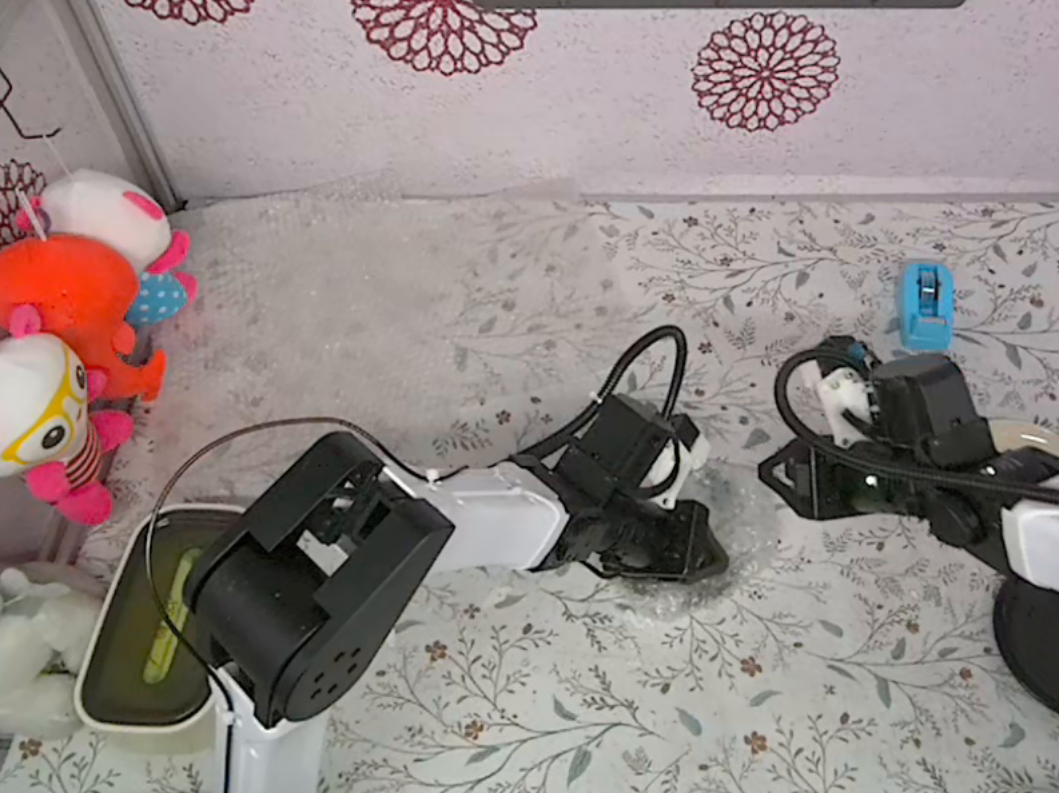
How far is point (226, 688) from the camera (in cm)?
54.1
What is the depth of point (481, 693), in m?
0.86
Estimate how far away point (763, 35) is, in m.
1.11
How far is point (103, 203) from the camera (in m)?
0.96
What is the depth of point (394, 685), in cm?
86.7
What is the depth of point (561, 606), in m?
0.91
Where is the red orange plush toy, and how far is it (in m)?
(70, 289), 0.898 m
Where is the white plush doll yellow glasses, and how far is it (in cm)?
(20, 406), 81.4 cm
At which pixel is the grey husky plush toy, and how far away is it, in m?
(2, 652), 0.772 m
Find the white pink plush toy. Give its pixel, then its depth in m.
(112, 210), 0.961 m
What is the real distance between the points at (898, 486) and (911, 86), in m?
0.59
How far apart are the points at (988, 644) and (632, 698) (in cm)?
32.2
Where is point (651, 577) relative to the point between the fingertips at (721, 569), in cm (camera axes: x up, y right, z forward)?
1.4, -7.0, -7.7
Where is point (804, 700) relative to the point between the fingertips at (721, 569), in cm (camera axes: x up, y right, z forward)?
-9.7, 6.4, -6.0
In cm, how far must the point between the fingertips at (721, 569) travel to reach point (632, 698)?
14.2
